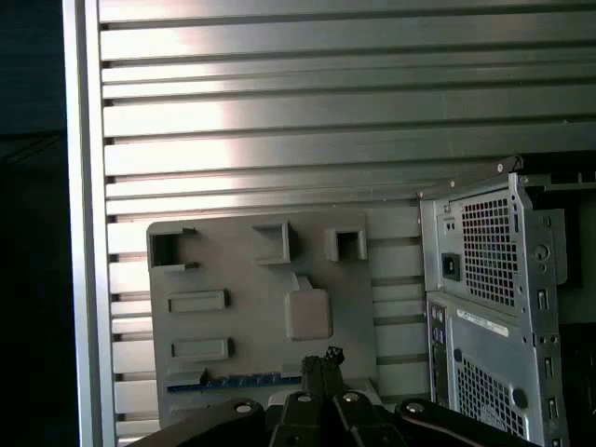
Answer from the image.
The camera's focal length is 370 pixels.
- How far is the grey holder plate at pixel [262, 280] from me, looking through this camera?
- It's 365 millimeters away.
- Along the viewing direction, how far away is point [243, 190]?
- 375 millimeters from the camera.
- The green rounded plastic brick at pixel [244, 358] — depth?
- There isn't a green rounded plastic brick in this view.
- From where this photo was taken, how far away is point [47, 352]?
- Roughly 1176 millimeters.
